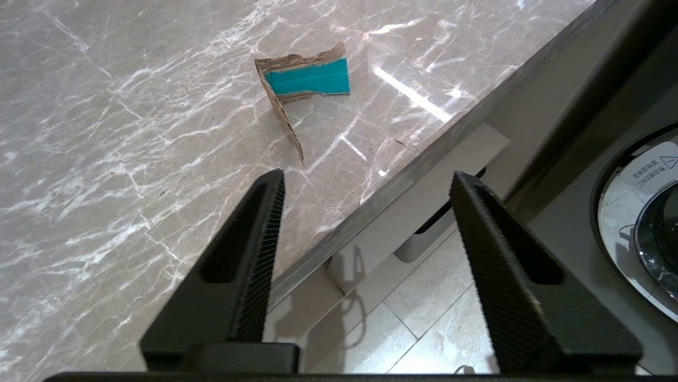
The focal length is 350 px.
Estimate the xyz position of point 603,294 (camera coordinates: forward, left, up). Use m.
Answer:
(0.756, -0.591, -0.223)

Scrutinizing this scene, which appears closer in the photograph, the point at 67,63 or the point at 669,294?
the point at 67,63

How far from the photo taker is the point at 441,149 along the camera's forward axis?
0.247 metres

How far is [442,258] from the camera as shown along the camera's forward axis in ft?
3.507

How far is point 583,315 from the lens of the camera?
0.072 metres

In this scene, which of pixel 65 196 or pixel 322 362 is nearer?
pixel 65 196

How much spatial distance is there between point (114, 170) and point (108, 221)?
0.043 m

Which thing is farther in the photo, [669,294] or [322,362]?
[322,362]

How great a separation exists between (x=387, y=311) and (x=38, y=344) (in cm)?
91.5

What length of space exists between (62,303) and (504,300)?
0.806 ft

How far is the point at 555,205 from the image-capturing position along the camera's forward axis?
0.702 m

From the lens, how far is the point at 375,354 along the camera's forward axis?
3.160ft

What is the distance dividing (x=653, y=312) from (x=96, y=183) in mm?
962

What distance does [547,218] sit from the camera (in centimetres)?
74.8

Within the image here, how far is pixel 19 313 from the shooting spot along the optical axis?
0.206 metres

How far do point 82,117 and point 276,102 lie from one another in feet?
0.595

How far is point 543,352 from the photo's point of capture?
0.070m

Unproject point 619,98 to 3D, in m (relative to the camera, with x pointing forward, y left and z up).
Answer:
(0.467, -0.388, 0.133)

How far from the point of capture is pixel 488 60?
0.825 ft

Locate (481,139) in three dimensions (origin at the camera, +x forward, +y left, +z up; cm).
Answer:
(72.3, -30.3, 11.9)

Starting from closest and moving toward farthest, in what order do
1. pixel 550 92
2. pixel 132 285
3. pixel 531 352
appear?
pixel 531 352 → pixel 132 285 → pixel 550 92

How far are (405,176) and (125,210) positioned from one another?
192 mm

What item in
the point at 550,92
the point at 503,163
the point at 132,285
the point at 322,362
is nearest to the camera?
the point at 132,285
